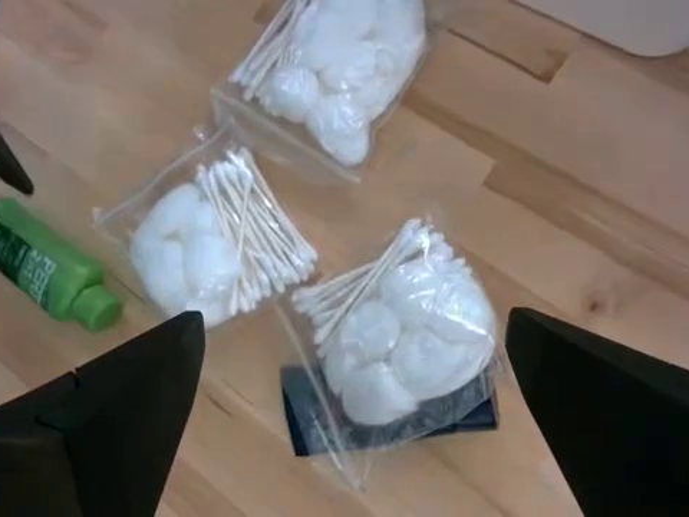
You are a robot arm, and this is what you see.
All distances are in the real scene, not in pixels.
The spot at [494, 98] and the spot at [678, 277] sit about 5 inches from each other.
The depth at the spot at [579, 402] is 4 inches.
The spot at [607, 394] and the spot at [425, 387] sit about 5 inches from each other.
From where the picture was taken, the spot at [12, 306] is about 11 inches away.
